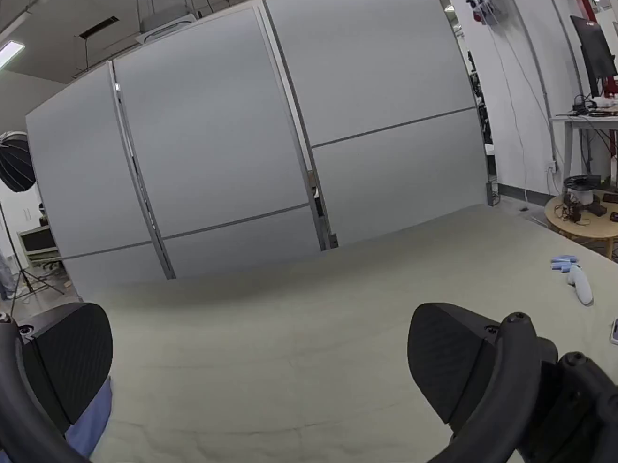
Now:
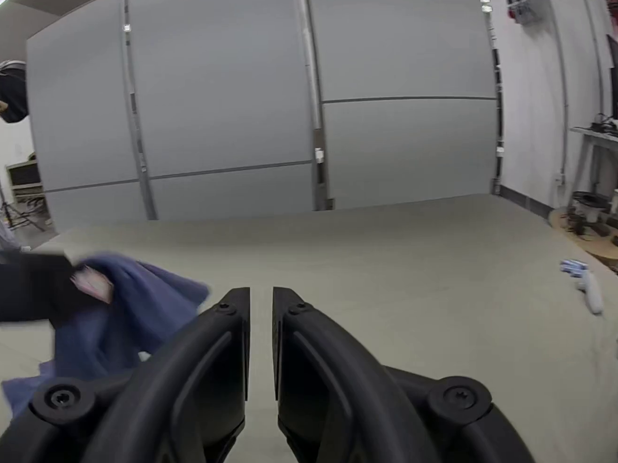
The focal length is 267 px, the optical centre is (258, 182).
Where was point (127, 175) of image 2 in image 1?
[140, 237]
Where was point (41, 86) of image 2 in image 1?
[46, 159]
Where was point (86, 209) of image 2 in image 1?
[104, 272]
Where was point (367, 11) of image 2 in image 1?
[338, 51]
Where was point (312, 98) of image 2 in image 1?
[300, 143]
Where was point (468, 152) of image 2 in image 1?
[457, 163]
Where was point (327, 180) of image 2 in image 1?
[326, 217]
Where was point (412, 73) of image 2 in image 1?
[390, 102]
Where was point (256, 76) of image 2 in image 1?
[246, 132]
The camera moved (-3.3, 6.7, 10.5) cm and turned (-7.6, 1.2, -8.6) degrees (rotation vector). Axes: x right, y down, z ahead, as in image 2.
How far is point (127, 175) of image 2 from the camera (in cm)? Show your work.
In image 1: (140, 237)
Lens distortion: too large to triangulate
Depth by eye: about 150.7 cm
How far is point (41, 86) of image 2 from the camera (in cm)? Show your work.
In image 1: (46, 159)
Lens distortion: too large to triangulate
Depth by eye: about 141.9 cm
